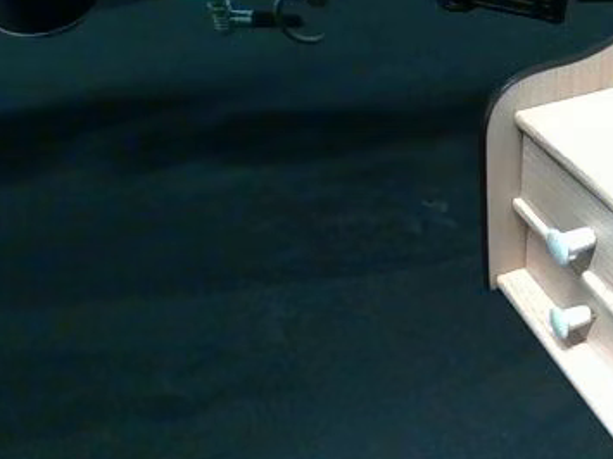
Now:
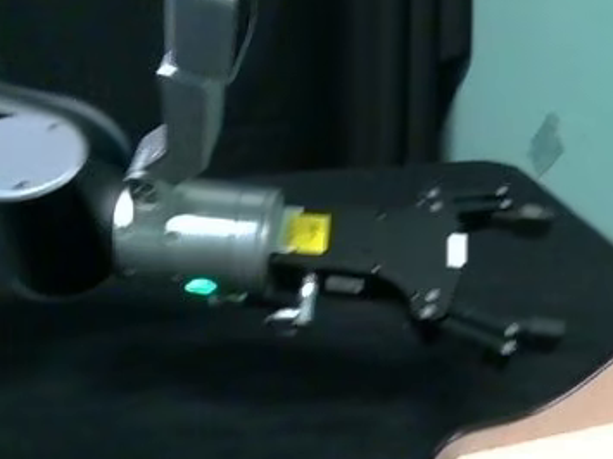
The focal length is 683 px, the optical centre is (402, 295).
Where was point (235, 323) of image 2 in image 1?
[256, 98]
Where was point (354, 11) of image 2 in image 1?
out of view
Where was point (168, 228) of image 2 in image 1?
out of view
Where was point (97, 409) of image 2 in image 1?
[119, 186]
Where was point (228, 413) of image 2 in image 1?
[259, 173]
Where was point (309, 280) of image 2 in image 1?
out of view
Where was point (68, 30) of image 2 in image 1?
out of view
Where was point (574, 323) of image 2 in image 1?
out of view
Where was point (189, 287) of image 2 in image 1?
out of view
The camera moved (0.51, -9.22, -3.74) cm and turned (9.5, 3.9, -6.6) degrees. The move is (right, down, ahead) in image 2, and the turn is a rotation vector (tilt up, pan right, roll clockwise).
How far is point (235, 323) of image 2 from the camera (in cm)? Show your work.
Match in image 1: (256, 98)
Lens distortion: small
With the camera's turn undone = (256, 98) rotated by (-9.5, -3.9, 6.6) degrees = (230, 196)
Disparity in y = 196 - 323 = -127 px
Pixels from centre = 196 - 295 = -99 px
Depth = (focal length * move down - pixels from centre * move ahead) / disparity = (683 * (-9.22) - (-99) * (-3.74)) / (-127) = (-6297.26 - 370.26) / (-127) = -6667.52 / (-127) = 52.5 cm
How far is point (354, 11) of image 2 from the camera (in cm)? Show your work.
Match in image 1: out of view, so can't triangulate
Depth by eye ~ 91.8 cm
